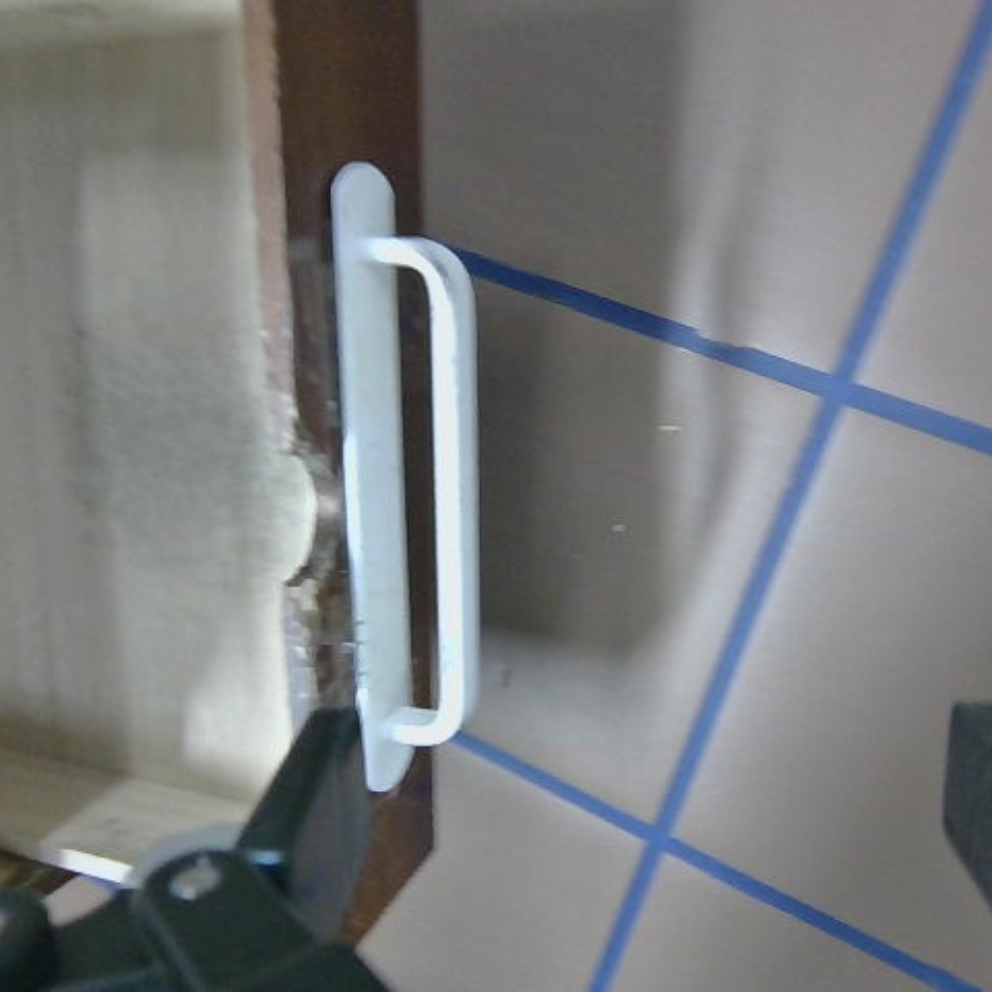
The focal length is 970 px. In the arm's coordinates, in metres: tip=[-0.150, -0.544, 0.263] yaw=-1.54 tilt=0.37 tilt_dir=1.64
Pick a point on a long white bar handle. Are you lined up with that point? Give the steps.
Long white bar handle: at (370, 253)
Going straight down, the gripper lands at: (854, 455)
Gap right in the picture ≈ -0.120 m
Gap up in the picture ≈ 0.081 m
Picture right, in the arm's axes = (cos(yaw), sin(yaw)) = (cos(-1.54), sin(-1.54)) = (0.031, -1.000)
Picture up, in the arm's axes = (-sin(yaw), cos(yaw)) = (1.000, 0.031)
Move = gap right × picture right + gap up × picture up = -0.120 × (0.031, -1.000) + 0.081 × (1.000, 0.031) = (0.077, 0.123) m
Target = tip + move = (-0.150, -0.544) + (0.077, 0.123) = (-0.073, -0.421) m
Length of the move = √(0.077² + 0.123²) = 0.145 m
Lined up (within 0.02 m)? 0.145 ≥ 0.02, so no
